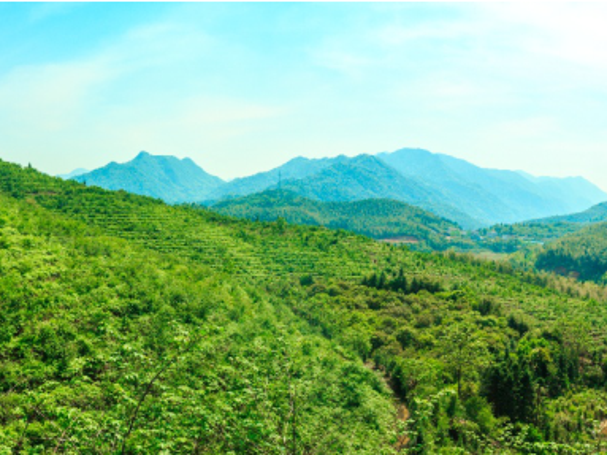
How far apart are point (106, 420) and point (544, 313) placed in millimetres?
69597

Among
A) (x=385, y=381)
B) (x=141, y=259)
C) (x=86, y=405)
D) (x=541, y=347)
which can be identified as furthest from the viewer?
(x=541, y=347)

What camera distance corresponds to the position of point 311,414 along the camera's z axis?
21686 mm

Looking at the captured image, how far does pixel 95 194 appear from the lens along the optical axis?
63.8 meters

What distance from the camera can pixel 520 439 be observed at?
14.1 metres

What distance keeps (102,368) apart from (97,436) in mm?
10410

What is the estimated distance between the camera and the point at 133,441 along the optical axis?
9965mm

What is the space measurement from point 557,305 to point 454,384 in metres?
40.9

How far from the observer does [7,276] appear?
923 inches

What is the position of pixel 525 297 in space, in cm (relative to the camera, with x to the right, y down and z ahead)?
(2855, 937, 8075)

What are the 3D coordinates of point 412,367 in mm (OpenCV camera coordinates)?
(7498, 10147, 42062)

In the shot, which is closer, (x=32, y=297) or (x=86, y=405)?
(x=86, y=405)

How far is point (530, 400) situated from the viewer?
4023 cm

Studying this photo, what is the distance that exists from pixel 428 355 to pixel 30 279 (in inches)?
1313

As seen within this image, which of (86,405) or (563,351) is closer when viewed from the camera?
(86,405)

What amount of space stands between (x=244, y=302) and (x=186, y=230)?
2926 centimetres

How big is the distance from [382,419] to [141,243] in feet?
103

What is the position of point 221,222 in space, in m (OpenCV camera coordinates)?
(-11.78, -0.64, 75.28)

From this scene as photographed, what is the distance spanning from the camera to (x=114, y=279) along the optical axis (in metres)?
27.0

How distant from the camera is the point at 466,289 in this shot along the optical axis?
7277 cm

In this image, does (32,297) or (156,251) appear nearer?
(32,297)

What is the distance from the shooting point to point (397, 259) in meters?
83.9

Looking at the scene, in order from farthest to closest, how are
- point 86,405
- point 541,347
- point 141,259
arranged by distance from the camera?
point 541,347 > point 141,259 > point 86,405
